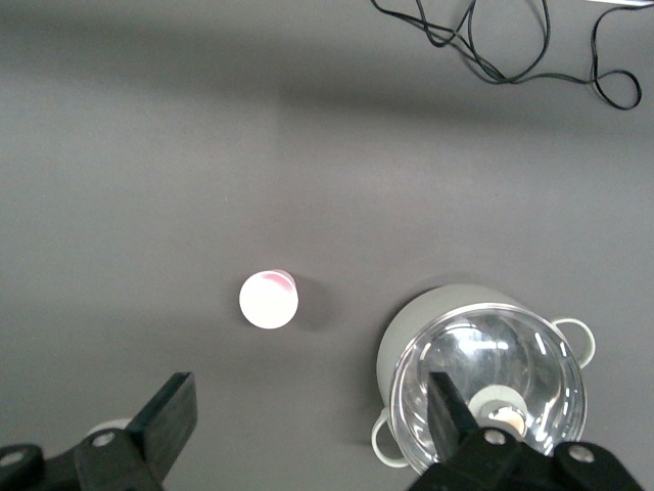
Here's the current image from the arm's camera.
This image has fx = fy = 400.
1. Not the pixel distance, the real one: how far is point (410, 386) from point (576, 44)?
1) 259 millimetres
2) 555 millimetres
2)
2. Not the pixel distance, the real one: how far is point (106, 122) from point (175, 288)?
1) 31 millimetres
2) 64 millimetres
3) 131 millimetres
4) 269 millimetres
4)
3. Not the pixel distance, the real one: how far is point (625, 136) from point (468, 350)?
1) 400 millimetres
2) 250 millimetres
1)
